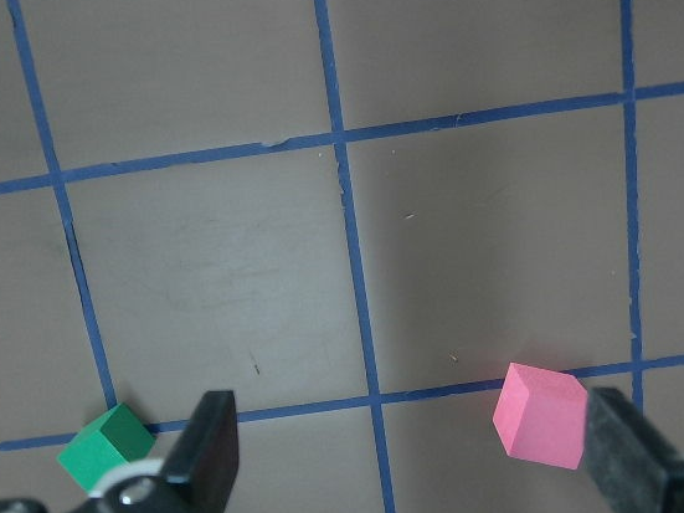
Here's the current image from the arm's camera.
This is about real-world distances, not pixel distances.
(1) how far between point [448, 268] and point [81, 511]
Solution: ~41.4 cm
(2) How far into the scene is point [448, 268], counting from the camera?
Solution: ~49.4 cm
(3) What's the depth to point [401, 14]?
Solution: ~45.1 cm
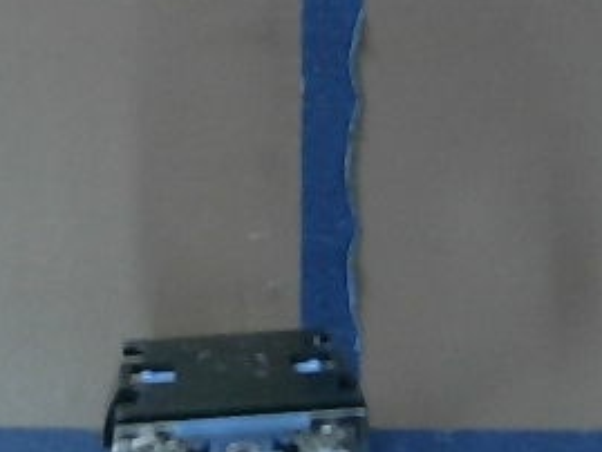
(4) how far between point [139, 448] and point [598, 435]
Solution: ~7.9 cm
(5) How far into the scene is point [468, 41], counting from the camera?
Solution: ~16.6 cm
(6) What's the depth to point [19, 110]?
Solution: ~16.4 cm
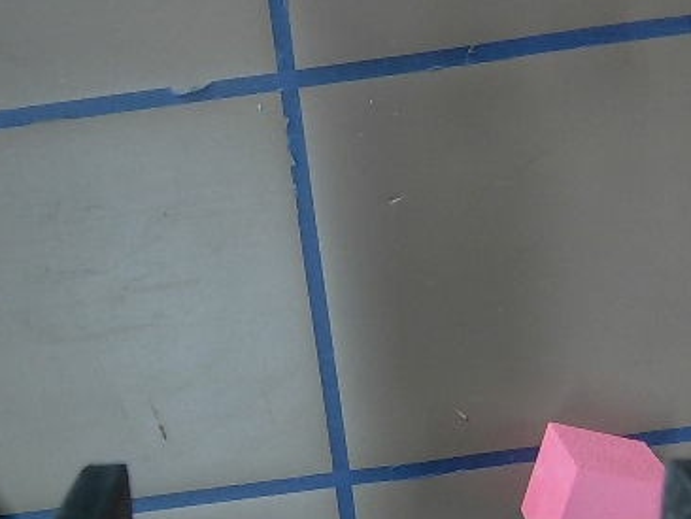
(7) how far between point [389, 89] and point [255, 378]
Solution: ~18.0 cm
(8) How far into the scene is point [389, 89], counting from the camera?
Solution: ~47.5 cm
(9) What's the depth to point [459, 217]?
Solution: ~49.1 cm
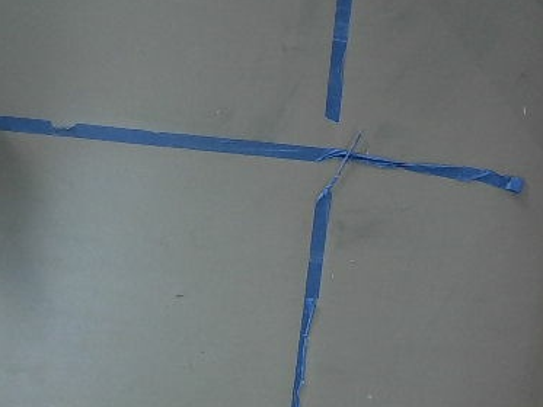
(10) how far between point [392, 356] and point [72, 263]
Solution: ~23.3 cm
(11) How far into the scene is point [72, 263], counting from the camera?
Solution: ~46.8 cm
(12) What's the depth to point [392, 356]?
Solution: ~47.1 cm
